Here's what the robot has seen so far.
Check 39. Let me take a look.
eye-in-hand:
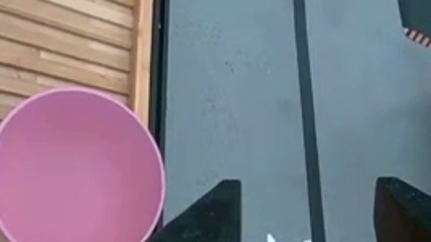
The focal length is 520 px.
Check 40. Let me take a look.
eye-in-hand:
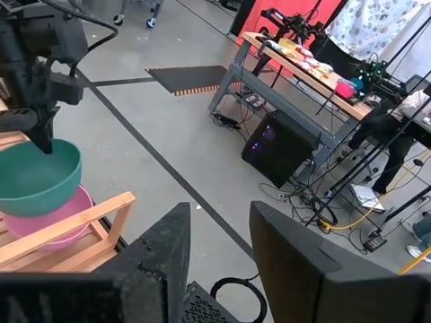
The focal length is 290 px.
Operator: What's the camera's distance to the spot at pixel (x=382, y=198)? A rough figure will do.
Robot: I'd say 302 centimeters.
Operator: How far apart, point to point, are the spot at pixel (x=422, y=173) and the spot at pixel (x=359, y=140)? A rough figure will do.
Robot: 114 centimeters
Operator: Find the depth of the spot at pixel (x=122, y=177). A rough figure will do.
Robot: 186 centimeters, roughly.
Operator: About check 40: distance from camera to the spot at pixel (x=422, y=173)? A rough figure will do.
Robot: Looks like 312 centimeters.
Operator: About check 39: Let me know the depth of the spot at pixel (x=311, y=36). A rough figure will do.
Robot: Around 222 centimeters.
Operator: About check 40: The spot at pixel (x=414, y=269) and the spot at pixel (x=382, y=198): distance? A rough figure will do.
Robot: That's roughly 73 centimeters.
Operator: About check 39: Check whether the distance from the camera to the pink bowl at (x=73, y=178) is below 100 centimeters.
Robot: Yes.
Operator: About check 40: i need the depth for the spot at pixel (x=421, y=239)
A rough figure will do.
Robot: Somewhere near 276 centimeters.
